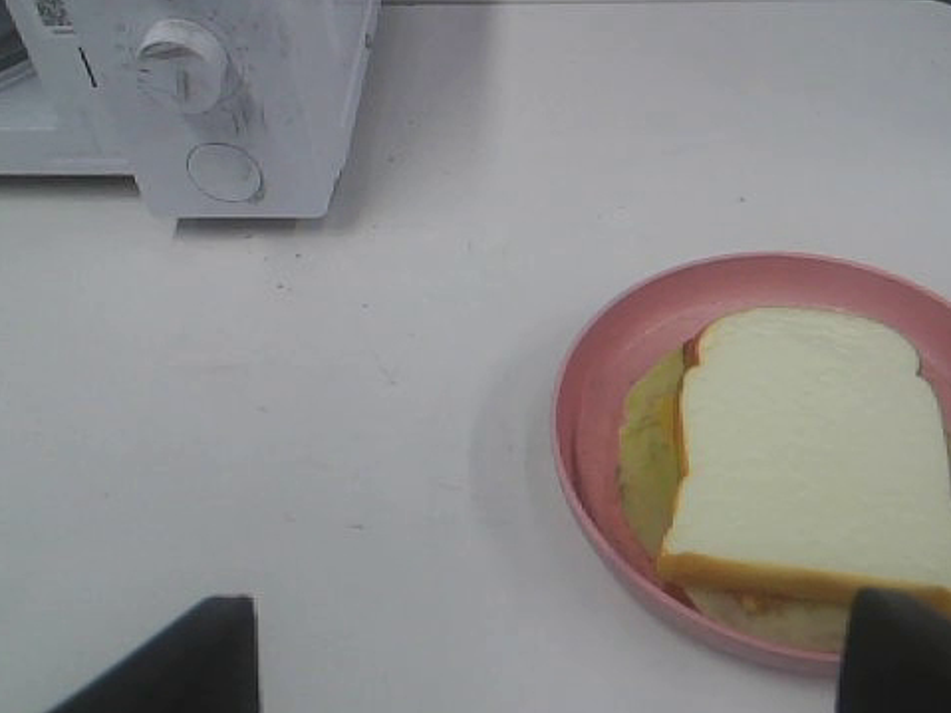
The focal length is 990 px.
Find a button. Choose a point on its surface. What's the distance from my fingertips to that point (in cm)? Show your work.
Where the fingertips would meet: pixel (550, 664), depth ~ 12.0 cm
Button: pixel (225, 171), depth ~ 49.4 cm
Forward = object depth - fingertip depth = 49.4 - 12.0 = 37.4 cm
Right of the fingertips ~ -16.1 cm
Down from the fingertips ~ -14.8 cm
Total distance = sqrt(forward**2 + right**2 + down**2) = sqrt(37.4**2 + (-16.1)**2 + (-14.8)**2) = 43.3 cm
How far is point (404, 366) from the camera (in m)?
0.472
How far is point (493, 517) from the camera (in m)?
0.416
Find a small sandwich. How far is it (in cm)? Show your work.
Location: (809, 426)
Edge pixels: (677, 440), (949, 471)
Apparent size = sqrt((949 - 677)**2 + (471 - 440)**2) = 274 px
Real size ~ 10.1 cm
Distance from the camera = focal length * real size / apparent size = 990 * 10.1 / 274 = 36.5 cm
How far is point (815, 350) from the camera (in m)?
0.408
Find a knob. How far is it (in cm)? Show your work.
Location: (185, 72)
Edge pixels: (169, 102), (206, 28)
Apparent size = sqrt((206 - 169)**2 + (102 - 28)**2) = 83 px
Real size ~ 3.7 cm
Distance from the camera = focal length * real size / apparent size = 990 * 3.7 / 83 = 44.1 cm
